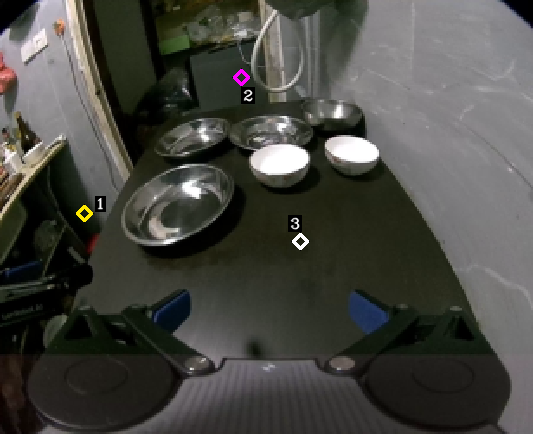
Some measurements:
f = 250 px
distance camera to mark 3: 28.7 centimetres
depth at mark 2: 108.1 centimetres
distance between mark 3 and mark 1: 132.3 centimetres
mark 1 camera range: 107.3 centimetres
